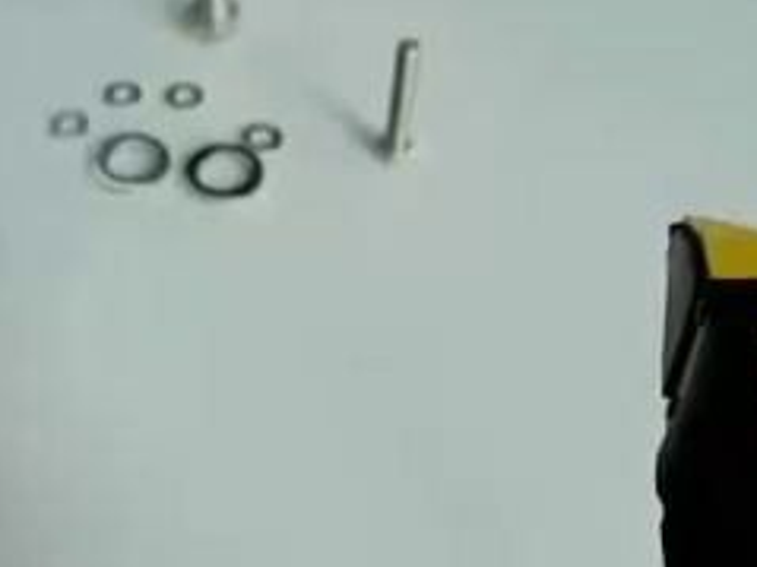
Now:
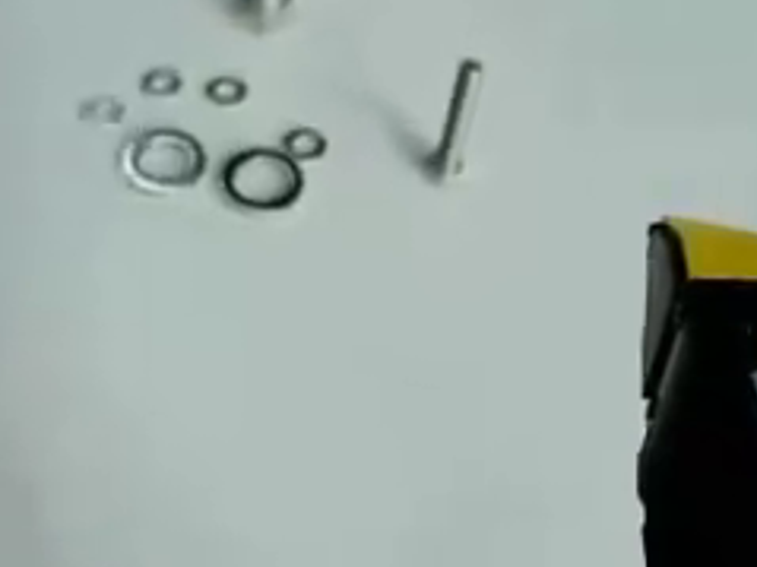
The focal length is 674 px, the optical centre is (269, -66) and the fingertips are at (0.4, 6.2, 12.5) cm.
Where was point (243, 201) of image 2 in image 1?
[206, 191]
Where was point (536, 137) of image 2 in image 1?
[482, 117]
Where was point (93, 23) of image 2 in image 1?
[54, 44]
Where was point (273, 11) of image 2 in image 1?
[223, 21]
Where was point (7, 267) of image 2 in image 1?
out of view
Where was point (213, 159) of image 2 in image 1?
[176, 157]
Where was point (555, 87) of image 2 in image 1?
[499, 74]
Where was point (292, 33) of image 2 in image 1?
[243, 41]
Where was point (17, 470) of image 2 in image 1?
[4, 461]
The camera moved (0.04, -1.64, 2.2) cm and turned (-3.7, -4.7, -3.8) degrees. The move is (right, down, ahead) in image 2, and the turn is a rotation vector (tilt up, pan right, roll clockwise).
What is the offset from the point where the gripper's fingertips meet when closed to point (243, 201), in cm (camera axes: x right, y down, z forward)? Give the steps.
Match in image 1: (206, 191)
Lens distortion: small
With the camera's turn undone = (206, 191) rotated by (3.7, 4.7, 3.8) degrees = (247, 138)
Shift in y = 138 − 201 = -63 px
Pixels from centre = 138 − (-66) = 204 px
Depth = (focal length × move down − pixels from centre × move ahead) ÷ shift = (674 × (-1.64) − 204 × 2.2) ÷ (-63) = (-1105.36 − 448.8) ÷ (-63) = -1554.16 ÷ (-63) = 24.7 cm
Right of the camera ≈ -1.0 cm
Down from the camera ≈ 10.4 cm
From the fingertips = (right, down, depth) − fingertips = (-1.0, 10.4, 24.7) − (0.4, 6.2, 12.5) = (-1.4, 4.2, 12.2) cm
Between the fingers? no
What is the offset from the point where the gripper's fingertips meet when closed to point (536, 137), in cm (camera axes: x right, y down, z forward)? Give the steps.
Match in image 1: (482, 117)
Lens distortion: too large to triangulate
Estimated depth ≈ 28.4 cm
Right of the camera ≈ 12.3 cm
Down from the camera ≈ 9.4 cm
From the fingertips = (right, down, depth) − fingertips = (12.3, 9.4, 28.4) − (0.4, 6.2, 12.5) = (11.9, 3.2, 15.9) cm
Between the fingers? no
